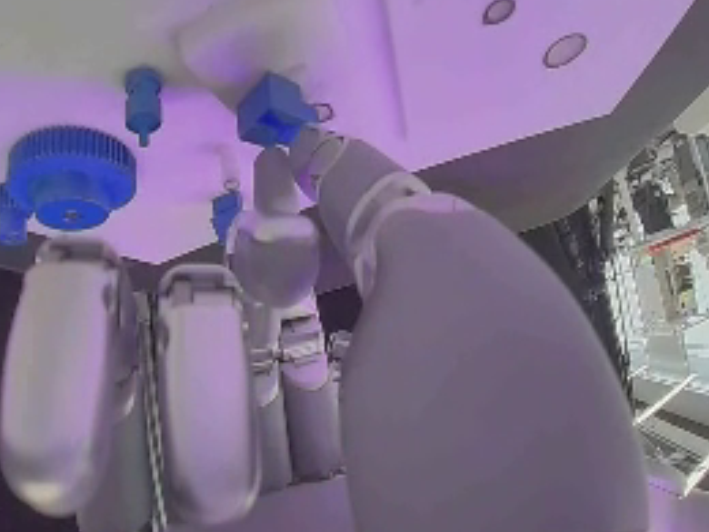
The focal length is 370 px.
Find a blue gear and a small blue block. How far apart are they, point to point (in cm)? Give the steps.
Blue gear: at (69, 178), depth ≈ 12.8 cm
Small blue block: at (274, 107), depth ≈ 12.0 cm
Difference in the image plane ≈ 9.5 cm
Depth difference = 12.8 − 12.0 = 0.8 cm
Total distance = √(difference in the image plane² + depth difference²) = √(9.5² + 0.8²) = 9.5 cm
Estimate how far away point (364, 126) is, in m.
0.177
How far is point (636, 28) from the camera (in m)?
0.129
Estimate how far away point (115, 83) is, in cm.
11.1
